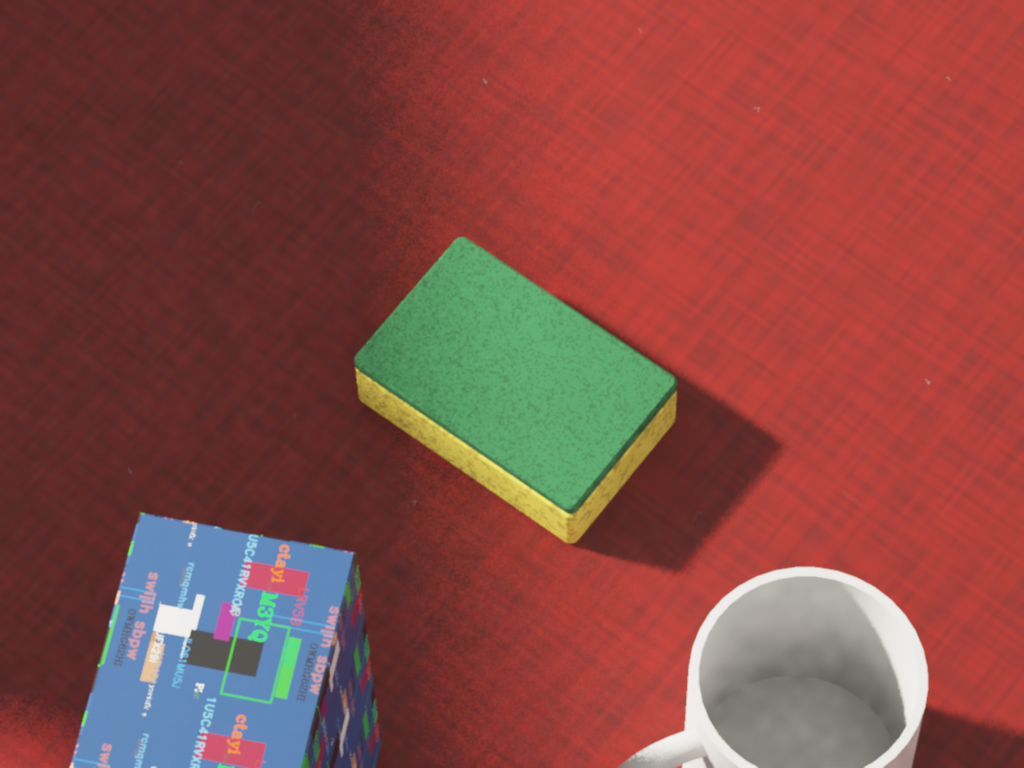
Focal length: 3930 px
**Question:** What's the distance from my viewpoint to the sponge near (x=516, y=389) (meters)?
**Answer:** 1.38 m

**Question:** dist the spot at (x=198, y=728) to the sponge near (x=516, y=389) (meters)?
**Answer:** 0.24 m

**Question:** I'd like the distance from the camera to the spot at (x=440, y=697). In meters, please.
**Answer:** 1.37 m

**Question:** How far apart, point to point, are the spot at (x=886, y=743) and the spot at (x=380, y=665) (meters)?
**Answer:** 0.18 m

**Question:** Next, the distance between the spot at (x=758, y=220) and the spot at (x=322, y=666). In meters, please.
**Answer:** 0.33 m

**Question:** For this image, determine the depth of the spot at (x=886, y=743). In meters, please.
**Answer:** 1.35 m

